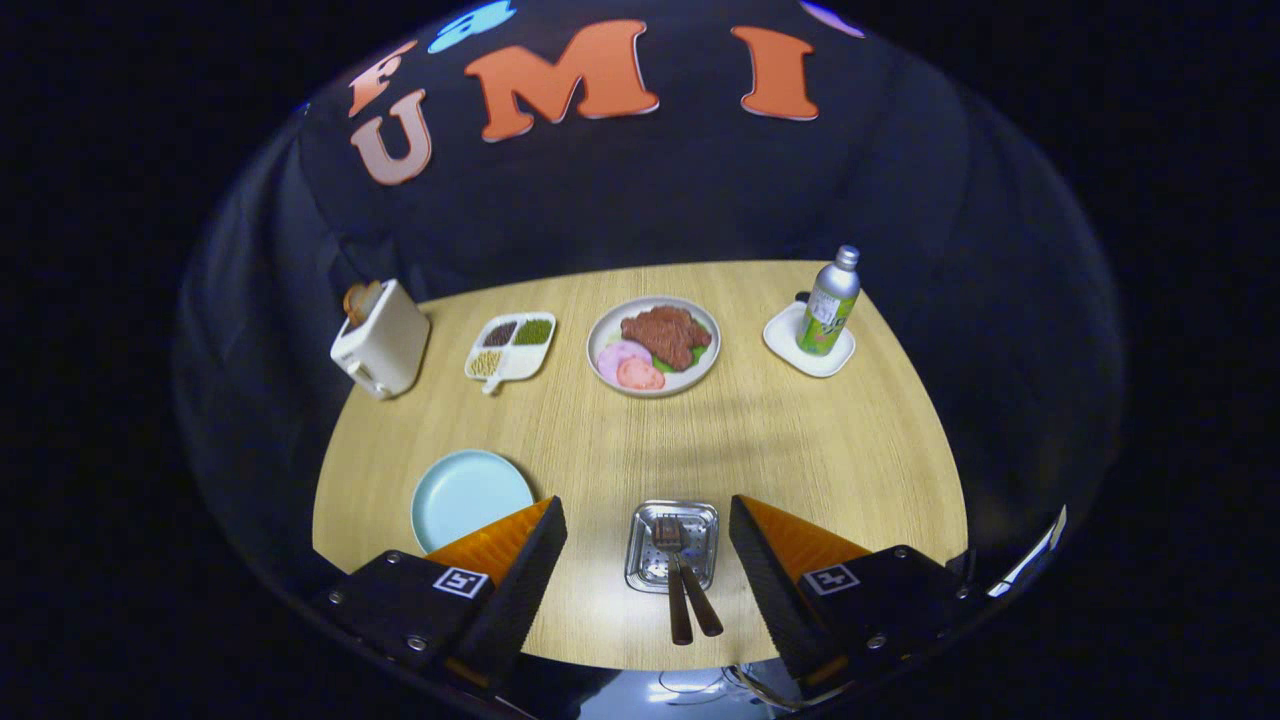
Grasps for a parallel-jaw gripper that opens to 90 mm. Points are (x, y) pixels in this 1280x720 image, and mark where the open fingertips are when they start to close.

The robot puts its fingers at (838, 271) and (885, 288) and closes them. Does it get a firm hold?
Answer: No

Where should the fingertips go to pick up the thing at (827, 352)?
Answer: [[824, 261], [862, 276]]

